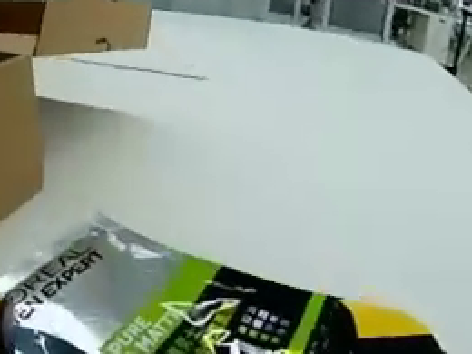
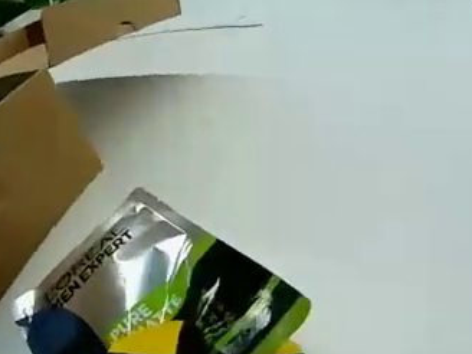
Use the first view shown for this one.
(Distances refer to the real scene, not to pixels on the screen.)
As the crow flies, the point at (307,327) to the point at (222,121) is 23.7 cm.
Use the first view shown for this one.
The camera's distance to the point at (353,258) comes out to 21.1 cm.
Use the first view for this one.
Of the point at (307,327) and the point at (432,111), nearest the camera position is the point at (307,327).
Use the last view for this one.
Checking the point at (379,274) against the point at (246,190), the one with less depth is the point at (379,274).
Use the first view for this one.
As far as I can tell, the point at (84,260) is 17.5 cm from the camera.
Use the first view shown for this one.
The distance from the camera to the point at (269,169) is 28.8 cm.
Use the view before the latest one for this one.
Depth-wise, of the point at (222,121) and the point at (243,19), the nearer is the point at (222,121).
